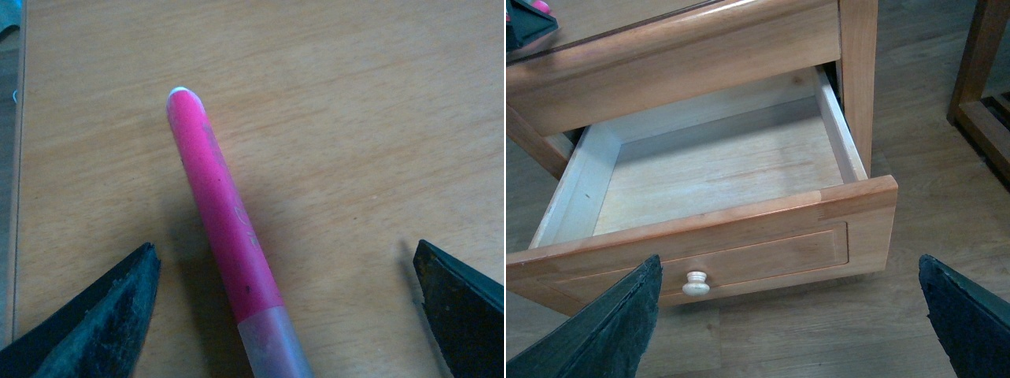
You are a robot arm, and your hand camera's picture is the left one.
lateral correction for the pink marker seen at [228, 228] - Left
